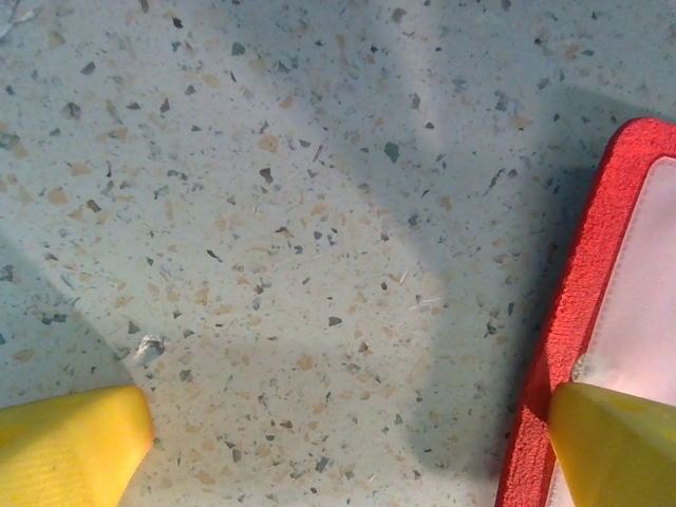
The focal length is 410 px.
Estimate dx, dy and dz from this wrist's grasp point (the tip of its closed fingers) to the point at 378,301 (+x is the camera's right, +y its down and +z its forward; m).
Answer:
(0.008, -0.023, 0.001)

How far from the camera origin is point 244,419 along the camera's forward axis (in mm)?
94

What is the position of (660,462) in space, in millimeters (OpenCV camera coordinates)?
(50, 32, 63)

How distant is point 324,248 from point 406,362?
0.033m

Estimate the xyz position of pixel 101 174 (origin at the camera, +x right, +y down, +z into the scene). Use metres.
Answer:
(-0.049, -0.016, 0.086)

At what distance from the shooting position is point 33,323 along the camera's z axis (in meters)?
0.088

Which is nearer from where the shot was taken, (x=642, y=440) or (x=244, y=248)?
(x=642, y=440)

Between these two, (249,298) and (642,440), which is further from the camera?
(249,298)

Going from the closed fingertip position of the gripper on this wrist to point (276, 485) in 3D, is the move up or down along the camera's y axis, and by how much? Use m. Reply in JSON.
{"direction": "down", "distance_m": 0.021}

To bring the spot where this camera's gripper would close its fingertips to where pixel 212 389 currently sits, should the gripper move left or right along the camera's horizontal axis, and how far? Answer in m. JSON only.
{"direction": "left", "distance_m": 0.030}

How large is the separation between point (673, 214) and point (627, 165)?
1.8cm

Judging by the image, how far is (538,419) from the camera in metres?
0.093

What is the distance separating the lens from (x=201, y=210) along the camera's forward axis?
88 millimetres

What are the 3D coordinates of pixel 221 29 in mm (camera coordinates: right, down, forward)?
(-24, -46, 85)

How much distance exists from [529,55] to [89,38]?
94 mm

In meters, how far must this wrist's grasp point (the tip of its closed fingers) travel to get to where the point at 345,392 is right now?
0.003

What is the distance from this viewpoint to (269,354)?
3.67 inches

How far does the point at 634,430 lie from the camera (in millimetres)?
68

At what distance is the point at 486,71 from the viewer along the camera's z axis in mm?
91

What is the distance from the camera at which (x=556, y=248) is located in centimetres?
9.7

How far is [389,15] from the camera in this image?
8.7cm

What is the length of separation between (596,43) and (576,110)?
0.015 m

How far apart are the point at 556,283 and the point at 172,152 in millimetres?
92

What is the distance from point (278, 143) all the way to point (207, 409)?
0.203 feet

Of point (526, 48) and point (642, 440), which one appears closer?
point (642, 440)
